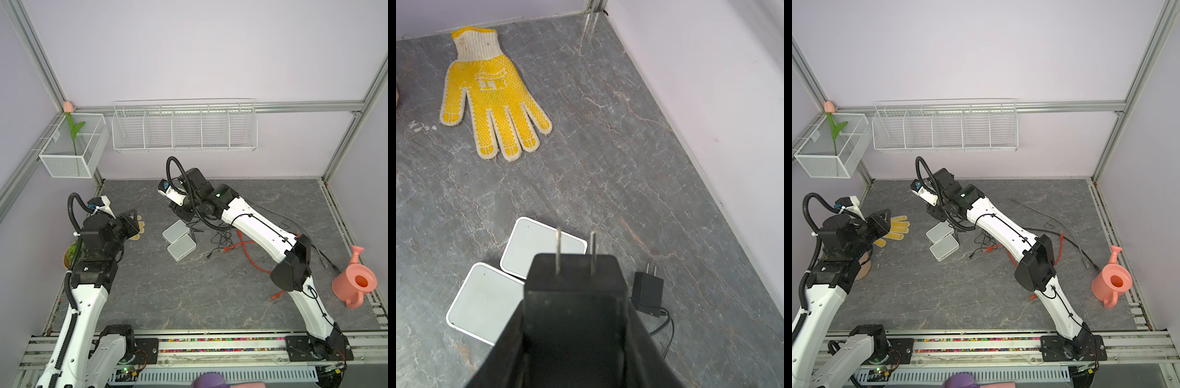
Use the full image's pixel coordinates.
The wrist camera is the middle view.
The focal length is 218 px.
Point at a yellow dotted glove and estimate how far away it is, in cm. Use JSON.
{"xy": [493, 91], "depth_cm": 36.4}
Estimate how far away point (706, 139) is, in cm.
41.7
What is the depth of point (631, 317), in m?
0.072
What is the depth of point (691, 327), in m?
0.332
